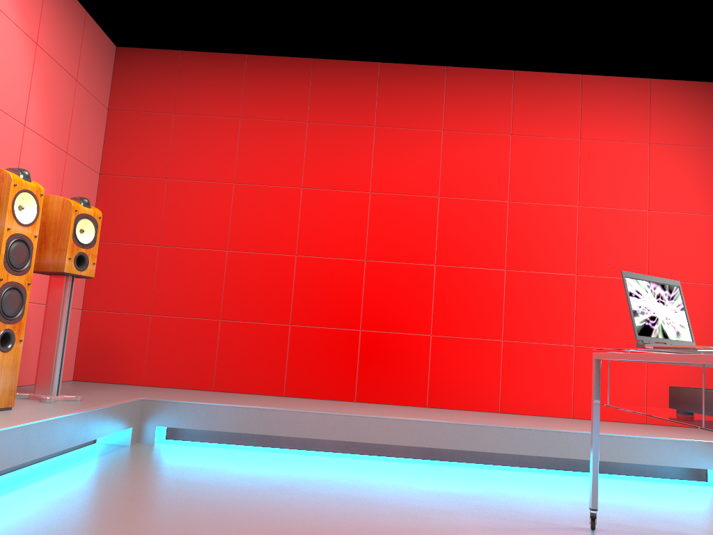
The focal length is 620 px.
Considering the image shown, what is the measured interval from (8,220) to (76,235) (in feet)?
1.83

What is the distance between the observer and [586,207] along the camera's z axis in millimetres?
4440

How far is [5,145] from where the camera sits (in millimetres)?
3393

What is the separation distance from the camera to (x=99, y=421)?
2.99m

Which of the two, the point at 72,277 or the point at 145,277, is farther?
the point at 145,277

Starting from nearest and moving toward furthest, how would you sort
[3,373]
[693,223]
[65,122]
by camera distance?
[3,373] < [65,122] < [693,223]

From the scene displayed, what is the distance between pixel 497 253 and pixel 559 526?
2317mm

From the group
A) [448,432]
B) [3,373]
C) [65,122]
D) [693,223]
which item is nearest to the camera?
[3,373]

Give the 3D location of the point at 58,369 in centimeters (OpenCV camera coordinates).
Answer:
(-151, 52, 313)

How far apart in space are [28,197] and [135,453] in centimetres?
139

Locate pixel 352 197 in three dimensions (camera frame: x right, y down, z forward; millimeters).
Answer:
(-28, -509, 4487)

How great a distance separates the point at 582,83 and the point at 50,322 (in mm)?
3891

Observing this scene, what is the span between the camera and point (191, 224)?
4.48 metres

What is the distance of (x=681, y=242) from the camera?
4395 millimetres

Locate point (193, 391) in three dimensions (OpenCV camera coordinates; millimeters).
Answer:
(-1107, 842, 4185)

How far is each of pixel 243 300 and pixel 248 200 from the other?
0.73m

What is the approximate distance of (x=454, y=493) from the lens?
2817 mm

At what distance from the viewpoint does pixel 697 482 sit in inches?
140

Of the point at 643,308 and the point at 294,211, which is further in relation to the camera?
the point at 294,211

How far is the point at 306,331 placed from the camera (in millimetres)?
4364

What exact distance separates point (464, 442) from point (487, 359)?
0.96m

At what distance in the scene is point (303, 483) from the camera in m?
2.79

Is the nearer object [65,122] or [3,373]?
[3,373]
